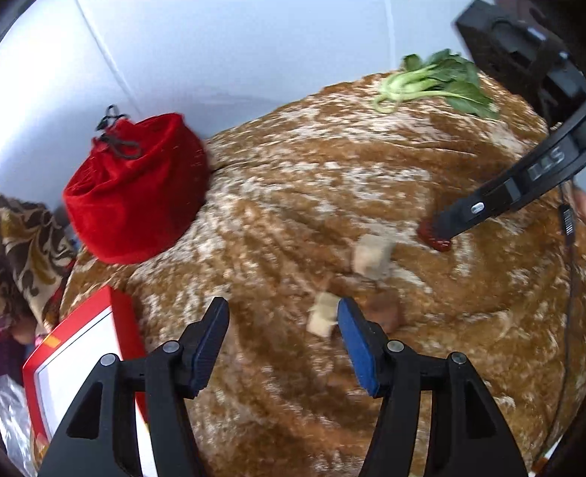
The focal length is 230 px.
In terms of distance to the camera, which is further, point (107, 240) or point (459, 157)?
point (459, 157)

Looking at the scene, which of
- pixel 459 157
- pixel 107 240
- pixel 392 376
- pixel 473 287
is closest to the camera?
pixel 392 376

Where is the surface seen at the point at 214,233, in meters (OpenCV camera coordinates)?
(-0.065, -0.004, 0.182)

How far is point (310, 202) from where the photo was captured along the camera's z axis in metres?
0.178

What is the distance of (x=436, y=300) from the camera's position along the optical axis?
12.8 centimetres

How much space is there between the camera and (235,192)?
0.200m

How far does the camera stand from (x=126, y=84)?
0.613ft

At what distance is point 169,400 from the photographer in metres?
0.046

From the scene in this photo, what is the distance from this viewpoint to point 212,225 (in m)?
0.186

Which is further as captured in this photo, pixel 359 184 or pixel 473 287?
pixel 359 184

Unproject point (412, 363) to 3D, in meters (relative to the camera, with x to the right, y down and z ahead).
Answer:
(0.042, 0.043, 0.063)

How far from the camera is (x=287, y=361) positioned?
0.403 feet

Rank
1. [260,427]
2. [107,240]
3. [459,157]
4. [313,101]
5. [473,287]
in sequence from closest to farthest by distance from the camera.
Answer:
1. [260,427]
2. [473,287]
3. [107,240]
4. [459,157]
5. [313,101]

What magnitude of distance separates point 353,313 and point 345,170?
0.132 meters

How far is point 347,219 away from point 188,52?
279mm

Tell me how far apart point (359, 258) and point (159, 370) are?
0.122 meters

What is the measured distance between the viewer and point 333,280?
0.480 ft

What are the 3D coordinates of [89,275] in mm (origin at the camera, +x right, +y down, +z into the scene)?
(-223, 40, 175)

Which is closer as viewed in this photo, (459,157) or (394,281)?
(394,281)

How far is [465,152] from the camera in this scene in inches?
6.86

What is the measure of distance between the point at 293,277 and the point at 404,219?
94mm

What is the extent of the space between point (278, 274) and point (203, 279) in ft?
0.189

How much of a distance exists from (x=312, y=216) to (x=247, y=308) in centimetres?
8.2
